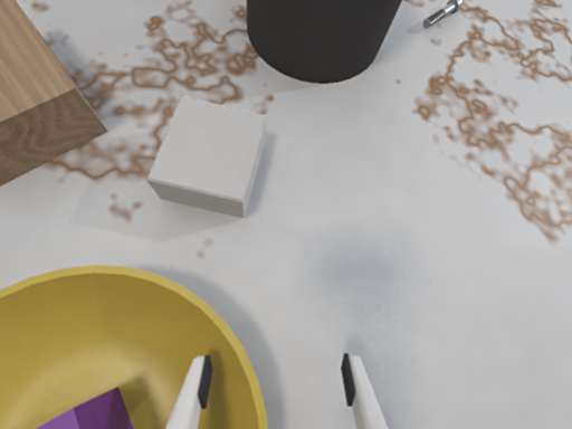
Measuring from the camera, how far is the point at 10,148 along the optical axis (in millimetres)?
138

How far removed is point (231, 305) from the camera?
0.469 feet

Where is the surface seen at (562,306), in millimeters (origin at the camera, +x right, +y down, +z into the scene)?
(142, 47, 159)

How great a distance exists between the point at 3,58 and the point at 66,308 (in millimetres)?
113

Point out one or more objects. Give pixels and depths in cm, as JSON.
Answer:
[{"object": "block", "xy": [209, 156], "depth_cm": 14.0}, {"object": "bolt", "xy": [442, 13], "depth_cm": 21.3}]

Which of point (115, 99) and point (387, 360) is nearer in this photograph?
point (387, 360)

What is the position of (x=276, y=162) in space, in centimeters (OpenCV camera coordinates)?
(-0.5, -2.8, 17.0)

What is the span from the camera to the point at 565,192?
0.598 ft

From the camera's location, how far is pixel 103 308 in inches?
4.97

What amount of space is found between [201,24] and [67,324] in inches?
7.21

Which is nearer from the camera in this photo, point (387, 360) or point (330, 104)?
point (387, 360)

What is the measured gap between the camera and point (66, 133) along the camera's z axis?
0.150m

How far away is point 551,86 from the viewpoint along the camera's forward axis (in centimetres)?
21.0

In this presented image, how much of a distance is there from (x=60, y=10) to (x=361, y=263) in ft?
0.761

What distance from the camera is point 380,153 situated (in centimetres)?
17.8

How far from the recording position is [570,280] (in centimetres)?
16.4

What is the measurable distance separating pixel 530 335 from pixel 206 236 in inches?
6.55

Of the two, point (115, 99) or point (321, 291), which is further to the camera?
point (115, 99)
